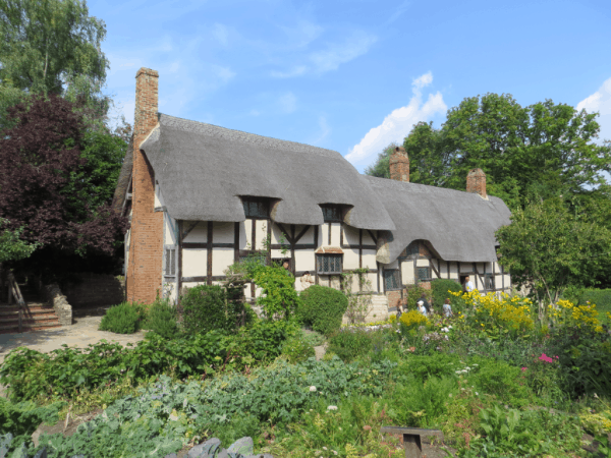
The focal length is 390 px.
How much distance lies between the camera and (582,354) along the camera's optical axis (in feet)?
18.4

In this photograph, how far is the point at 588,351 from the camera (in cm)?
561

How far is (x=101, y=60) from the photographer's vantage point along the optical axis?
78.5 ft

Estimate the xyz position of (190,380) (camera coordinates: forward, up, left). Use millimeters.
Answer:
(6191, -2411, 1826)

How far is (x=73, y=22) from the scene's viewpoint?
2317 cm

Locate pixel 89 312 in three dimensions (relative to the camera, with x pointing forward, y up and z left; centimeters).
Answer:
(1543, -334, 860)

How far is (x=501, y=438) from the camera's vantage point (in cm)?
407

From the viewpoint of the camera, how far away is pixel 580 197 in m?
27.2

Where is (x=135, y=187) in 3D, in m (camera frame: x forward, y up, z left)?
(13.62, 1.45, 5.95)

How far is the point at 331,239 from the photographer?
15008 mm

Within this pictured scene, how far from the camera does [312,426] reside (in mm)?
4391

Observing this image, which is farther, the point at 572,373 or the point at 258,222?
the point at 258,222

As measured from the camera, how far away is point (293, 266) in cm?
1391

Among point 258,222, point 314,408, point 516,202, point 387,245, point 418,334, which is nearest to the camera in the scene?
point 314,408

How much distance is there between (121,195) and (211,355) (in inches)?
446

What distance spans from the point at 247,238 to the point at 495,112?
25.5 m

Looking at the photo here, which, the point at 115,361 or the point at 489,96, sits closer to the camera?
the point at 115,361

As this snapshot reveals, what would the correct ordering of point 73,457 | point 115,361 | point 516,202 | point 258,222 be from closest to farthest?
point 73,457, point 115,361, point 258,222, point 516,202

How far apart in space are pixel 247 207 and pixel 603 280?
1788 cm

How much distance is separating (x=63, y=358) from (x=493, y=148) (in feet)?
107

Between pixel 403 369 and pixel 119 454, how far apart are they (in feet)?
13.5

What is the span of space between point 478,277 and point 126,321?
1708 cm

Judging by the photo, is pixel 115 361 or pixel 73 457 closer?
pixel 73 457
